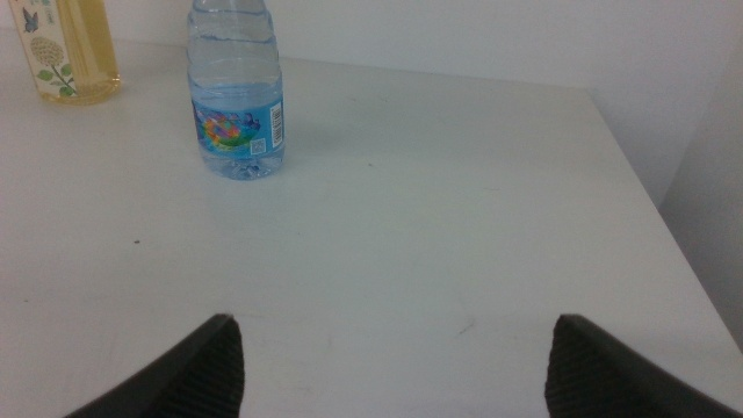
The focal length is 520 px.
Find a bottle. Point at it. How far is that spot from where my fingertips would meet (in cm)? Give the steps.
Where the fingertips would meet: pixel (401, 347), depth ≈ 11.9 cm
Bottle: pixel (233, 52), depth ≈ 35.3 cm
Ahead = object depth - fingertip depth = 35.3 - 11.9 = 23.4 cm
Right of the fingertips ≈ -9.9 cm
Down from the fingertips ≈ -13.5 cm
Total distance = √(ahead² + right² + down²) = √(23.4² + (-9.9)² + (-13.5)²) = 28.8 cm
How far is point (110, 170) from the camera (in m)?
0.402
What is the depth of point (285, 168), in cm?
42.2
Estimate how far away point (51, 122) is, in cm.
45.2
